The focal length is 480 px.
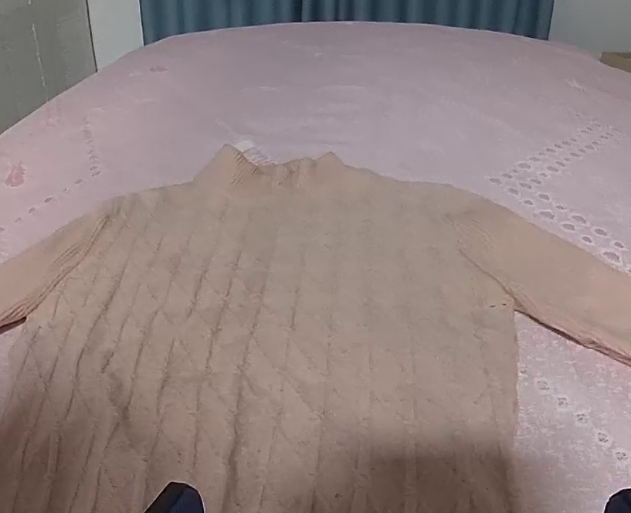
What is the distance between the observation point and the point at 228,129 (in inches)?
25.33

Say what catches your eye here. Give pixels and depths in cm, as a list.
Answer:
- pink bedspread (393, 84): 78.9 cm
- peach knitted sweater (284, 385): 26.5 cm

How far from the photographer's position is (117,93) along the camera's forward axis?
3.099 feet

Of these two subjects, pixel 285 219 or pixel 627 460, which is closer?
pixel 627 460

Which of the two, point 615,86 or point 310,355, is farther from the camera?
point 615,86

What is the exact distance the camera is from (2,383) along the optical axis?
0.296m

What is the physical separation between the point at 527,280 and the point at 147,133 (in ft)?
1.881

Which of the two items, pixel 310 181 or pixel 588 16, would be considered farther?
pixel 588 16

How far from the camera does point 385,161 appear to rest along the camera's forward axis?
524 mm

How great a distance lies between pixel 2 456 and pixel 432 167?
479 millimetres

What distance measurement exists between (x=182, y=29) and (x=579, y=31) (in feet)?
6.077

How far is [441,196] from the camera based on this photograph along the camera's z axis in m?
0.436

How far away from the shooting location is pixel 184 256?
0.381m

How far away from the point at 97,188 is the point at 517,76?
2.659ft

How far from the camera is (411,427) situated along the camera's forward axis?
23.4cm

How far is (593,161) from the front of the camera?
1.776 feet

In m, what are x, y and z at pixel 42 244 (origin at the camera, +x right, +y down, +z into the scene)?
(-0.287, -0.027, 0.445)

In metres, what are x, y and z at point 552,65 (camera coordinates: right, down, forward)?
(0.555, -0.509, 1.026)
